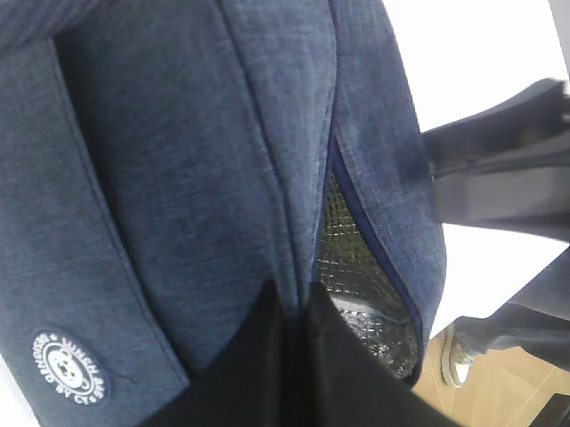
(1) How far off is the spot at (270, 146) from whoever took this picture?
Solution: About 10.2 cm
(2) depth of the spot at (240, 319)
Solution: About 12.0 cm
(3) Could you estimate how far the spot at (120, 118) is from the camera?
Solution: About 11.4 cm
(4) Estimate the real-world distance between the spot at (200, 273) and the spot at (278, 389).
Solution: About 5.0 cm
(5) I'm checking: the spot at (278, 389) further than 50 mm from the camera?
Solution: Yes
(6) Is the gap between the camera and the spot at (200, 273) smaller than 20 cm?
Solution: Yes
